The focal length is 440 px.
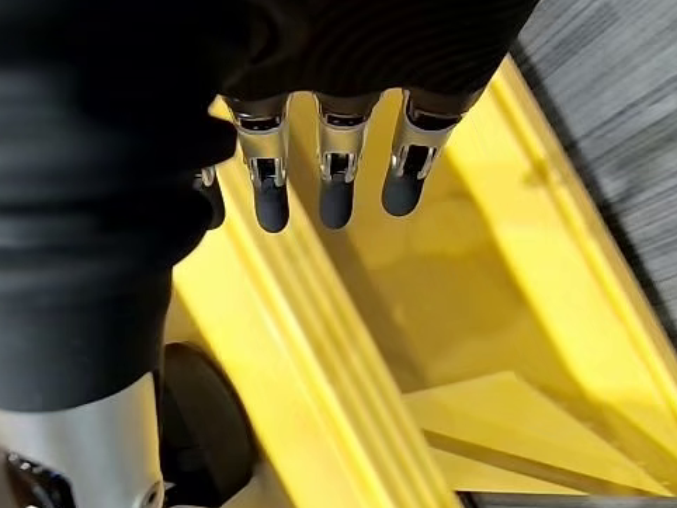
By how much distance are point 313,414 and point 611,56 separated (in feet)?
1.820

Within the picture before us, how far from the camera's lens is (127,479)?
69mm

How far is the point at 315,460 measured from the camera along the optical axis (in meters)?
0.233

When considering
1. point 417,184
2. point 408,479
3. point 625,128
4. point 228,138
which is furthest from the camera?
point 625,128

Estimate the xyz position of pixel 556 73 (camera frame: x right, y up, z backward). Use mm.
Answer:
(270, 223, -592)

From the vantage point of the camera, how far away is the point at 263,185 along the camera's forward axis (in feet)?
0.519

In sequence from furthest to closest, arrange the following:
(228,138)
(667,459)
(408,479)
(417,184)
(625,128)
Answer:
(625,128) > (667,459) > (408,479) > (417,184) > (228,138)

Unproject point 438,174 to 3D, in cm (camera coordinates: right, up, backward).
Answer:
(12.0, 9.4, -55.2)

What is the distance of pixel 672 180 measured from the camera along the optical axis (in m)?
0.541

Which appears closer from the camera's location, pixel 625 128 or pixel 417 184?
pixel 417 184

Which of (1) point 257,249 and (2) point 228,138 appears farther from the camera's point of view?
(1) point 257,249

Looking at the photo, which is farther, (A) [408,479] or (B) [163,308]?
(A) [408,479]

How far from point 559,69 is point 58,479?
0.666 m

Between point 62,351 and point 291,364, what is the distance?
0.174 meters

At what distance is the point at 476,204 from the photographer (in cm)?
52.8

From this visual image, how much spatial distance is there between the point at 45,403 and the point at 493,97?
49.7 cm

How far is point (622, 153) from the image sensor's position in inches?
22.38

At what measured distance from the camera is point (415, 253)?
2.015ft

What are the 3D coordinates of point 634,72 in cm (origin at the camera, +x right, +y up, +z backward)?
(33.2, 20.3, -54.0)

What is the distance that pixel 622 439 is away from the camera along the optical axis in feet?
1.595

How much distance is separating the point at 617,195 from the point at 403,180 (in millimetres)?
541

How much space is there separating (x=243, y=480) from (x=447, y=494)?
12.5cm

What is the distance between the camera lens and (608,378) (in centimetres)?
47.9
